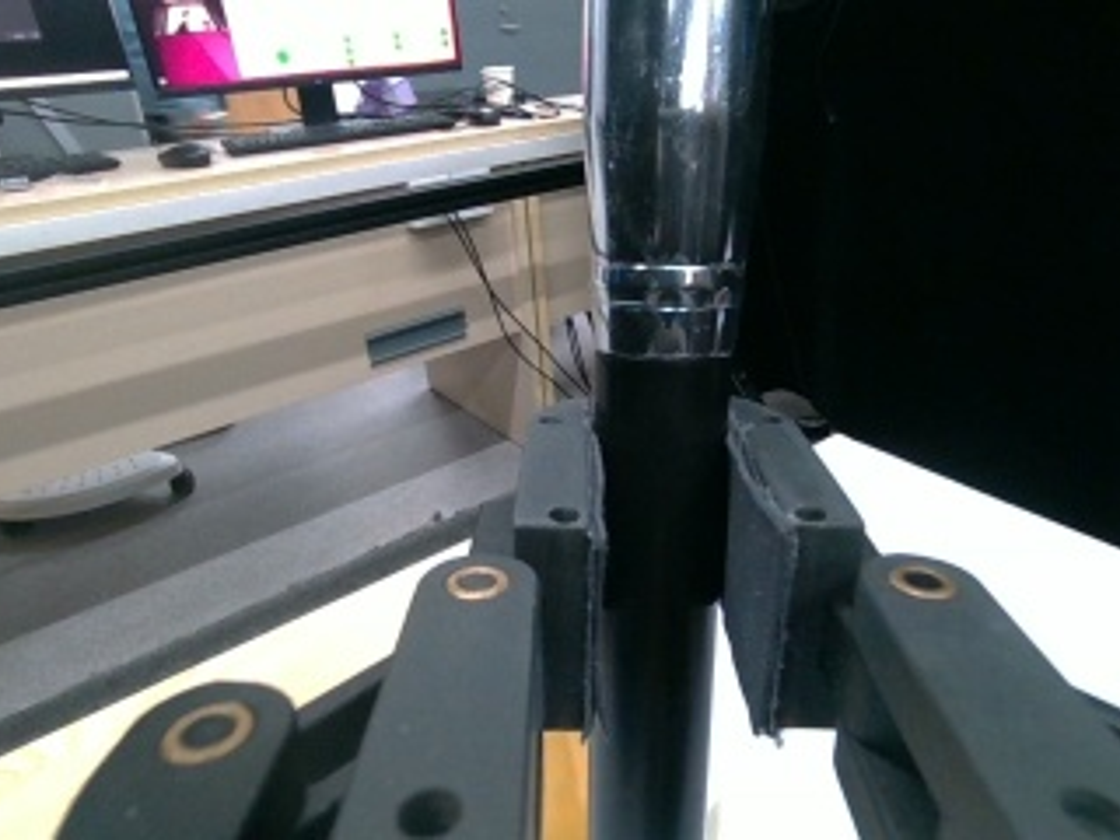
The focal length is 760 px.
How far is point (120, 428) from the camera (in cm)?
123.3
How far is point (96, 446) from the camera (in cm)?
122.2
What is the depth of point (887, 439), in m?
1.464
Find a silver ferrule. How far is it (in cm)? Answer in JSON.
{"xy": [673, 50], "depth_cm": 8.1}
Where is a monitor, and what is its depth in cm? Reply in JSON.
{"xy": [225, 43], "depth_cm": 143.1}
